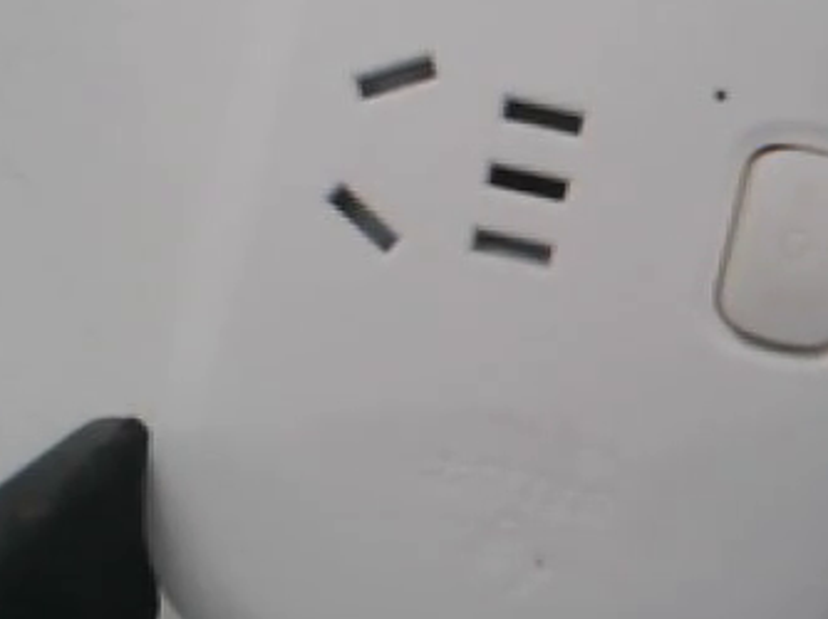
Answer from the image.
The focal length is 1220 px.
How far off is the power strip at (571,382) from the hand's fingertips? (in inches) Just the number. 0.8
